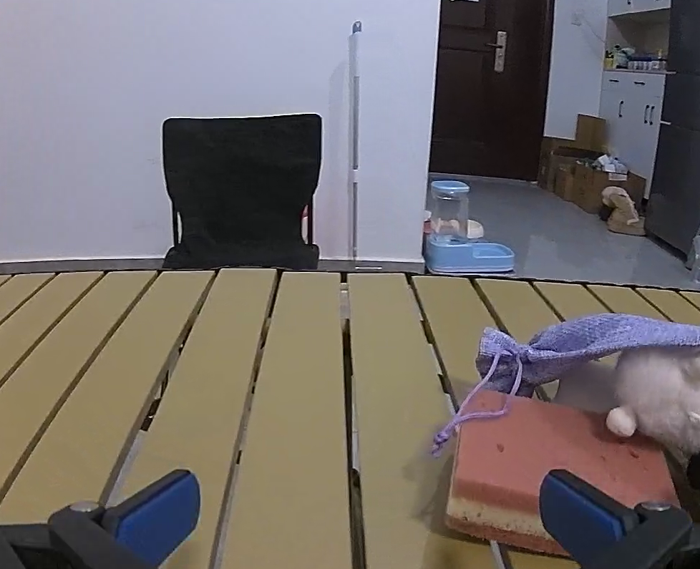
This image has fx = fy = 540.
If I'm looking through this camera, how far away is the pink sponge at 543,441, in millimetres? It's 207 millimetres away.
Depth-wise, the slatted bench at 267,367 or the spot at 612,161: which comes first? The slatted bench at 267,367 is closer.
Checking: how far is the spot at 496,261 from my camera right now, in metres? It's about 1.738 metres away.
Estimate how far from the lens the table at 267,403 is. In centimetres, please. Estimated at 29.9 centimetres.
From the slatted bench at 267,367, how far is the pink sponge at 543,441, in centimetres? That's roughly 18.7 centimetres.
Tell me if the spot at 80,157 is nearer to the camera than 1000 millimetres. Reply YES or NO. NO.
